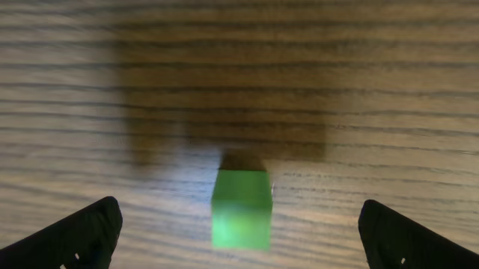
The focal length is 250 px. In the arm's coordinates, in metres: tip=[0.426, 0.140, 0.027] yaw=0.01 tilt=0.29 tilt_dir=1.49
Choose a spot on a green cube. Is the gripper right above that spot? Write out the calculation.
Green cube: at (241, 208)
Where the gripper would land: (243, 166)
Error right in the image ≈ -0.001 m
Error up in the image ≈ -0.011 m
Image right, in the arm's axes = (cos(yaw), sin(yaw)) = (cos(0.01), sin(0.01)) = (1.000, 0.010)
Image up, in the arm's axes = (-sin(yaw), cos(yaw)) = (-0.010, 1.000)
Move = error right × image right + error up × image up = -0.001 × (1.000, 0.010) + (-0.011) × (-0.010, 1.000) = (-0.001, -0.011) m
Target = tip + move = (0.426, 0.140) + (-0.001, -0.011) = (0.425, 0.129) m
Distance to move = √((-0.001)² + (-0.011)²) = 0.011 m
Lined up (within 0.02 m)? 0.011 < 0.02, so yes
